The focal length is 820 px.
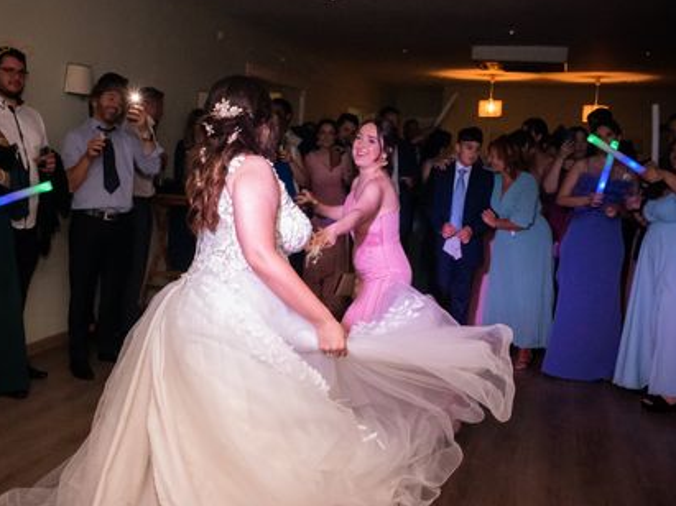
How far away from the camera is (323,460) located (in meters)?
2.40

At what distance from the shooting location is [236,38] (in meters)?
8.67

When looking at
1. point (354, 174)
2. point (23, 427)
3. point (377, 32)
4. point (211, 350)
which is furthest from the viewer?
point (377, 32)

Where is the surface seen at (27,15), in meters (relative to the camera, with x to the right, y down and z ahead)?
(-1.95, -1.50, 5.03)

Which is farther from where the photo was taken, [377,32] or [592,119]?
[377,32]

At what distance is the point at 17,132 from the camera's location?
4446 mm

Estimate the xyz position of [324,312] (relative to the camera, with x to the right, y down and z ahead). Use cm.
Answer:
(-4, 17, 239)

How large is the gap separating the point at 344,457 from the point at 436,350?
0.72 m

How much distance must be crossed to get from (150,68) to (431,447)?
15.8 ft

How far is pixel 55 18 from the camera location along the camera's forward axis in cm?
533

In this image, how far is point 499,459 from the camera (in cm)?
409

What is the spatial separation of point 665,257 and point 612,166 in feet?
2.71

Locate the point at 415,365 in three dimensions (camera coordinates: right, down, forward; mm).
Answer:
(270, 397, 2948)

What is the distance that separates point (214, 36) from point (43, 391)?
4646 mm

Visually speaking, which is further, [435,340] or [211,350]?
[435,340]

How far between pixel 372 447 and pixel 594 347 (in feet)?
11.4

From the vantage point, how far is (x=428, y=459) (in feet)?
9.66

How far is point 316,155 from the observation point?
720cm

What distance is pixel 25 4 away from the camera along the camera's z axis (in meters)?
5.01

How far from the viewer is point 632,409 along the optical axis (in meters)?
5.14

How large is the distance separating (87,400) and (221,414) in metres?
2.39

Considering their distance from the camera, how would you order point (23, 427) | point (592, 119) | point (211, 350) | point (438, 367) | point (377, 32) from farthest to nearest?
point (377, 32)
point (592, 119)
point (23, 427)
point (438, 367)
point (211, 350)
